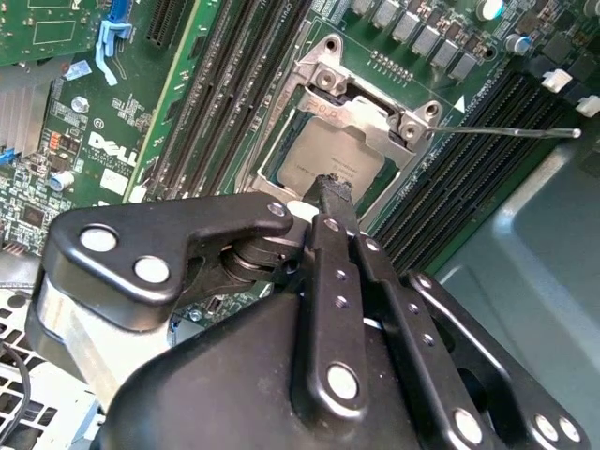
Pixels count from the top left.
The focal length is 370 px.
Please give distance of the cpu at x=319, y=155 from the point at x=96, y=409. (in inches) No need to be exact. They're about 7in apart.
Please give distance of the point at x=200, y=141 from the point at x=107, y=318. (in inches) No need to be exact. They're about 5in apart.
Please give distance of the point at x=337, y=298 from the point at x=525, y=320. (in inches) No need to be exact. They're about 4in apart.
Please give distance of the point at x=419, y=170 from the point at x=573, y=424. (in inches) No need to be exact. They're about 5in apart.
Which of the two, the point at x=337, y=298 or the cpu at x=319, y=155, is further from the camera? My answer is the cpu at x=319, y=155.
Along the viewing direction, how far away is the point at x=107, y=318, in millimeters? It's roughly 68mm from the lens.
